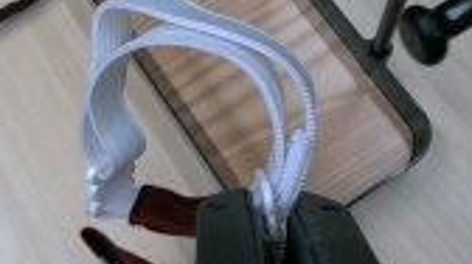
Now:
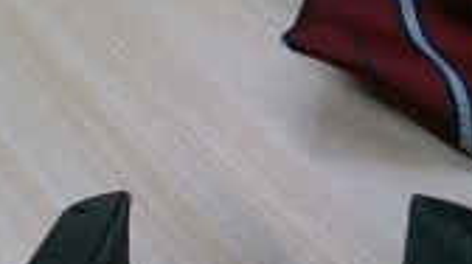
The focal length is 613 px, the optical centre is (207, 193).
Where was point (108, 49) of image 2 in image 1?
[85, 263]
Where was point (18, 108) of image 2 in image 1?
out of view
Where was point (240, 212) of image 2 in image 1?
out of view
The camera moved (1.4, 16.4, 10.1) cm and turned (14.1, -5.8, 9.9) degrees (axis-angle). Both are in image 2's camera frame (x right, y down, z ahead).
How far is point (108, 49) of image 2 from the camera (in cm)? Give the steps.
Match in image 1: (85, 263)
Lens distortion: small
With the camera's turn undone = (85, 263) rotated by (-14.1, 5.8, -9.9) degrees = (171, 437)
Parallax in y = 437 - 49 = 388 px
Pixels from centre = 437 - 193 = 244 px
Depth = (focal length * move down - pixels from centre * move ahead) / parallax = (613 * 16.4 - 244 * 10.1) / 388 = (10053.2 - 2464.4) / 388 = 7588.8 / 388 = 19.6 cm
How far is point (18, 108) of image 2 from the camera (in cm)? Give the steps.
Match in image 1: out of view, so can't triangulate
Estimated depth: about 19.3 cm
